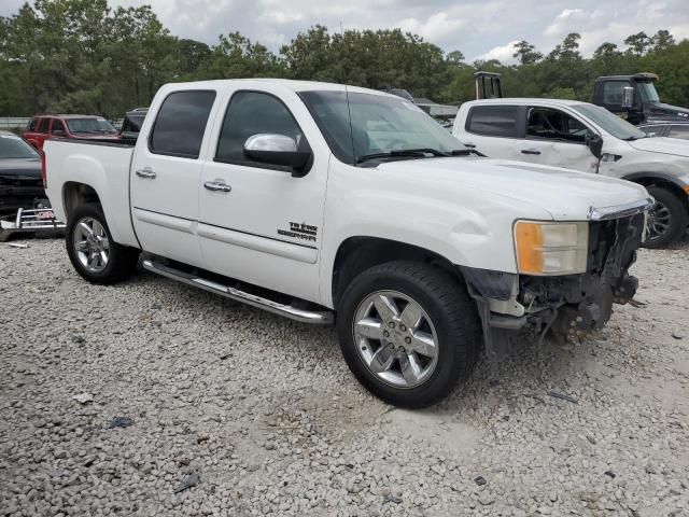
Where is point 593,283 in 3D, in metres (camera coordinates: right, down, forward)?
(1.37, 0.14, 3.14)

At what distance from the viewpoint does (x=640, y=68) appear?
5431cm

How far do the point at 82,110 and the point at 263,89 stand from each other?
120 ft

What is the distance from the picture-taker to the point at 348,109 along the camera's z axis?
384 centimetres

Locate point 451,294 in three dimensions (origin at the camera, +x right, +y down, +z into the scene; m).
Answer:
(0.57, 0.19, 3.01)

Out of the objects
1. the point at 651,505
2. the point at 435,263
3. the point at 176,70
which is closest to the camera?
the point at 651,505

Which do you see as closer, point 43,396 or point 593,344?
point 43,396

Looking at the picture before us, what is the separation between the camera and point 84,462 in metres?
2.80

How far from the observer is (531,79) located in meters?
63.6

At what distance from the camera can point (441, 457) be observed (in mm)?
2910

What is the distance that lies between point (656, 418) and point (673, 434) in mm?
164

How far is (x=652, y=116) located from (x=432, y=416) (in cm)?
1081

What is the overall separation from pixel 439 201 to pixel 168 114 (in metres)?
2.63

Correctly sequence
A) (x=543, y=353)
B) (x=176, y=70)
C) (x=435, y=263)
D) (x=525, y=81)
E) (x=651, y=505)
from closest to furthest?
(x=651, y=505), (x=435, y=263), (x=543, y=353), (x=176, y=70), (x=525, y=81)

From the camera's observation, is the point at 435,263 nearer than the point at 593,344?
Yes

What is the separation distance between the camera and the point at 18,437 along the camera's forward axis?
299 cm

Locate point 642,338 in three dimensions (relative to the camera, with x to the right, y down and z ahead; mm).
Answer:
(2283, 615, 4375)

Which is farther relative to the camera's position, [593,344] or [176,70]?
[176,70]

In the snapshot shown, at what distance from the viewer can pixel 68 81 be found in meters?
36.0

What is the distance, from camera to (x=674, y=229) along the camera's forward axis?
7.21 metres

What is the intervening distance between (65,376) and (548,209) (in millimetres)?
3098

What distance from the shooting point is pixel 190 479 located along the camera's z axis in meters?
2.71

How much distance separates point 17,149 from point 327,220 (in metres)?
8.15
